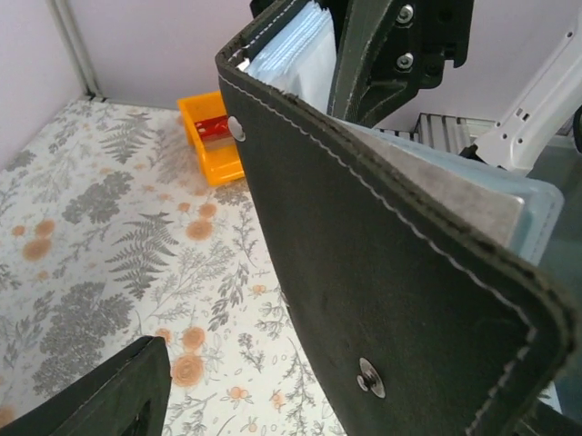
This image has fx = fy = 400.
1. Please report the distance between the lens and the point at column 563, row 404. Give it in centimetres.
I'd estimate 44.4 cm.
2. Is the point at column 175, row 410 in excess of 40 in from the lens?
No.
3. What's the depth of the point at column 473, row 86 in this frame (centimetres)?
Roughly 75.5 cm from the viewpoint.
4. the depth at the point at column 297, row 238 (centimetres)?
It's about 9.0 cm away.
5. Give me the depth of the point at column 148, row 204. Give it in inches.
It's about 25.0 in away.
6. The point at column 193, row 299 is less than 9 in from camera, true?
No.
